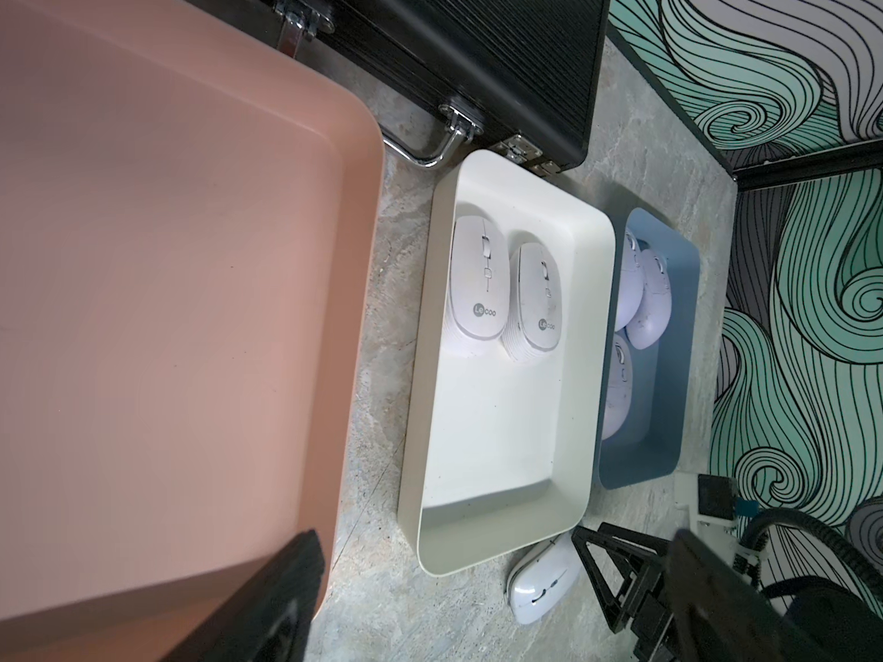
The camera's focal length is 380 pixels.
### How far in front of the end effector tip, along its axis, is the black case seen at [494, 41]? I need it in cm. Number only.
21.6

